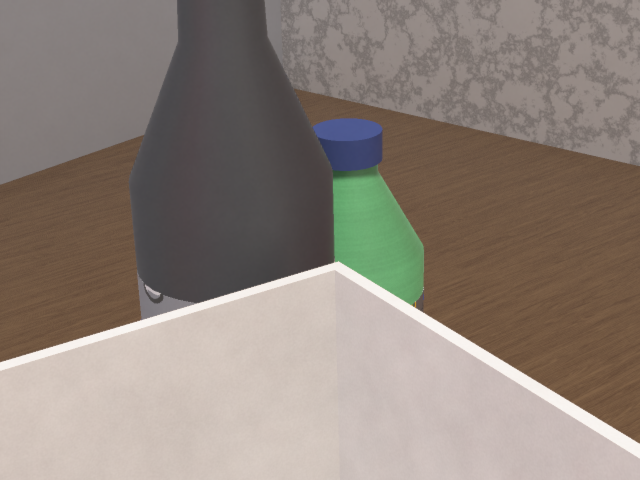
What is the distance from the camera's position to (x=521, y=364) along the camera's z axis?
96.00 inches

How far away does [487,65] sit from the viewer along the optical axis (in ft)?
12.07

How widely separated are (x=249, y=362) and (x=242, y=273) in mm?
39

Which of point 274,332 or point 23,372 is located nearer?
point 23,372

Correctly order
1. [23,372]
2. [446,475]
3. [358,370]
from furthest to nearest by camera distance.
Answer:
1. [358,370]
2. [446,475]
3. [23,372]

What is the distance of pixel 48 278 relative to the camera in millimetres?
2869

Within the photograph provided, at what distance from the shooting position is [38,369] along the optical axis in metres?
0.36

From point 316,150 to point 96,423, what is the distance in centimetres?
13.0

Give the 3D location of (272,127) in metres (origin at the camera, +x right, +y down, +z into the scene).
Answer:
(-0.017, -0.039, 0.427)

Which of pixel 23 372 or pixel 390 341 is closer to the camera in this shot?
pixel 23 372

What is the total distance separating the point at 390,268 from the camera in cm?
51.0

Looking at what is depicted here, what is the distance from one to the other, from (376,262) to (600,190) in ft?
9.44

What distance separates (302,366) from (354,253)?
0.10 meters

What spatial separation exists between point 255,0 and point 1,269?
2613 millimetres

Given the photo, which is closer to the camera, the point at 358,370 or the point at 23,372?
the point at 23,372

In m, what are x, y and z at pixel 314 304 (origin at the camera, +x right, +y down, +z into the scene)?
(-0.002, 0.022, 0.413)

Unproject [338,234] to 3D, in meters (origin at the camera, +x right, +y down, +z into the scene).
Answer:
(0.008, -0.002, 0.507)

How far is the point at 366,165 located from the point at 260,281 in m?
0.09

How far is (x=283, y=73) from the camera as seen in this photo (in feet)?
1.44

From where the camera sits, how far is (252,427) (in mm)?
416

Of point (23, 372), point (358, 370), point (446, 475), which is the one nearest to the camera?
point (23, 372)

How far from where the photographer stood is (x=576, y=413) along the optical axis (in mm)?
326

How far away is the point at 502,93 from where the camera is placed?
367.7cm
